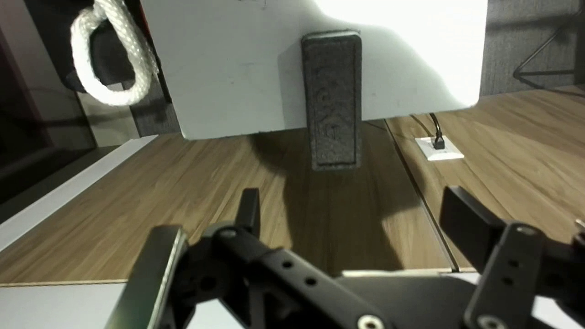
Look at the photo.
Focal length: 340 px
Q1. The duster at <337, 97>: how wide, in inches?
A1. 2.0

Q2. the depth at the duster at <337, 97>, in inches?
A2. 12.0

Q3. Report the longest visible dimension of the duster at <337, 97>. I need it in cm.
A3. 13.0

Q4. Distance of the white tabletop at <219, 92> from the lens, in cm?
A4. 33.7

